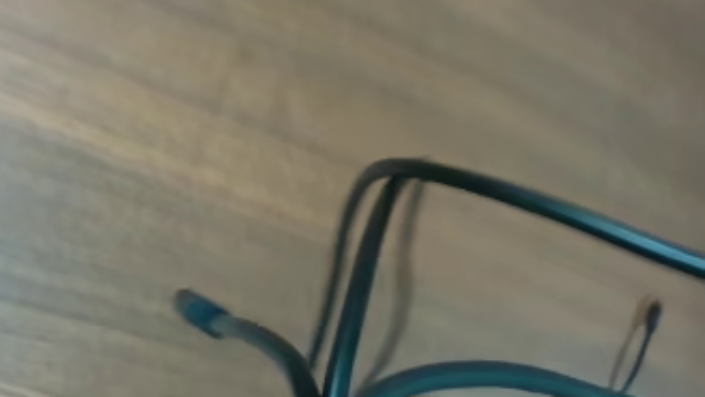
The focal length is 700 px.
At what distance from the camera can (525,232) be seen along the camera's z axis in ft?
1.51

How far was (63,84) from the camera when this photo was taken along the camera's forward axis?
0.36 m

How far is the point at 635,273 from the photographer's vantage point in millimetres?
491

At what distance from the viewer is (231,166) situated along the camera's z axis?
0.38 metres

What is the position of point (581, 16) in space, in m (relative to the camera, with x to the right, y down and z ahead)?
(0.179, -0.143, 0.560)

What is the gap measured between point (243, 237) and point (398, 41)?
0.591ft

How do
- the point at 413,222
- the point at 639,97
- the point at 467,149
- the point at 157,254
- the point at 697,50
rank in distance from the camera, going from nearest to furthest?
the point at 157,254 → the point at 413,222 → the point at 467,149 → the point at 639,97 → the point at 697,50

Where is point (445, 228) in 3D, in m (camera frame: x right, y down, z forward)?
(0.057, 0.019, 0.432)

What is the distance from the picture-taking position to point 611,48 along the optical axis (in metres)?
0.56

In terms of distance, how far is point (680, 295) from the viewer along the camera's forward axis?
19.79 inches

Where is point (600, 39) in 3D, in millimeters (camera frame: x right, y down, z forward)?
(195, -125, 561)

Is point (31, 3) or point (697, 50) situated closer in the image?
point (31, 3)

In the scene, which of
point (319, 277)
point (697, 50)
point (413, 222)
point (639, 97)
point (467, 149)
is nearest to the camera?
point (319, 277)

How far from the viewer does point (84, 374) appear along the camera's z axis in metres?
0.31

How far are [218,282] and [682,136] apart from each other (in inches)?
15.83

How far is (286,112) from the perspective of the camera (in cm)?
41.2

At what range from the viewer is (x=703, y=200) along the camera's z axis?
550mm

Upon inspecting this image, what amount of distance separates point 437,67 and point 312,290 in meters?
0.19

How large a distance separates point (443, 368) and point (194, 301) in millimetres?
148

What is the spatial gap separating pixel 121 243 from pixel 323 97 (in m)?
0.15

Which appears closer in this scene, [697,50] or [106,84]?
[106,84]

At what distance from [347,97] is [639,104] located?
0.847 ft

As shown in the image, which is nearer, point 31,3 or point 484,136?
point 31,3
